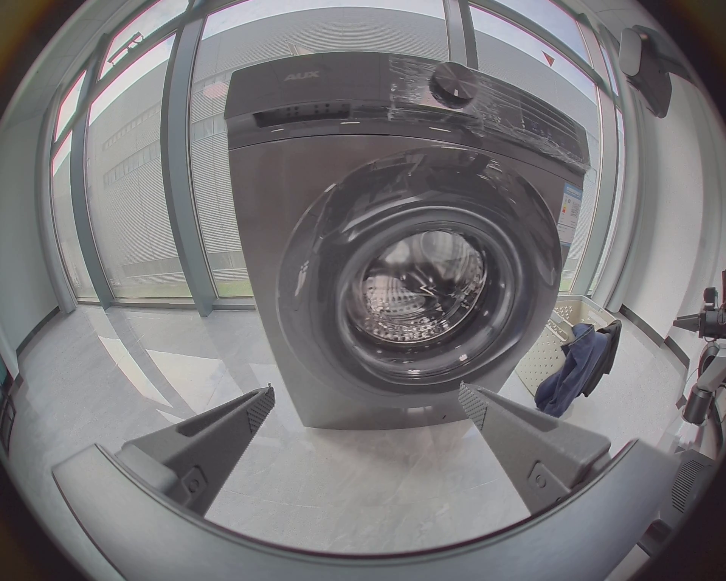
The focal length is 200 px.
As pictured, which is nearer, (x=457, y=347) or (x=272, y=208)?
(x=272, y=208)

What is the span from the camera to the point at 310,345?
309mm

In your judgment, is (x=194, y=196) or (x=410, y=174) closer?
(x=410, y=174)

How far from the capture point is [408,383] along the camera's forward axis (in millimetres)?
377

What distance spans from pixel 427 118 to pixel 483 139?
0.263ft

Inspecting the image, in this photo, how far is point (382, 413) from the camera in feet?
1.554

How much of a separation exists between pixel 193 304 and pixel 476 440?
1.662 meters

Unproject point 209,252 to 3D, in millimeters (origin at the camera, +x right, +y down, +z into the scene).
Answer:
(-934, -229, 1005)

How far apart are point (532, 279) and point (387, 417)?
486mm

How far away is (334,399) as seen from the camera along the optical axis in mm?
437

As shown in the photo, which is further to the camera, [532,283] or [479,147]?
[532,283]

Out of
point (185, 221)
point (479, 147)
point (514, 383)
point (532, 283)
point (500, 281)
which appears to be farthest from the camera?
point (185, 221)

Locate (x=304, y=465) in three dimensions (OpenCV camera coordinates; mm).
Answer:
(-163, 499, 431)

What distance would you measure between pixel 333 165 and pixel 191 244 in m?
1.162

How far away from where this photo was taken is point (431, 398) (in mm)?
383

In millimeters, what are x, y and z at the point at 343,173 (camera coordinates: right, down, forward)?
(-23, -142, 217)

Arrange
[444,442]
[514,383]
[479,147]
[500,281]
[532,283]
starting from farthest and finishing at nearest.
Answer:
[514,383]
[444,442]
[500,281]
[532,283]
[479,147]

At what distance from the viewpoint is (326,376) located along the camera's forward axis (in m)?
0.344

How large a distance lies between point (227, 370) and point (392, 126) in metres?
0.972

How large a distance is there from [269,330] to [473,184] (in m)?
0.388

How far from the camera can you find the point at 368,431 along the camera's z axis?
0.537m

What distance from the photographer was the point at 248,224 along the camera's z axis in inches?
9.69

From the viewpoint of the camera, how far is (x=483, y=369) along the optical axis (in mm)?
348
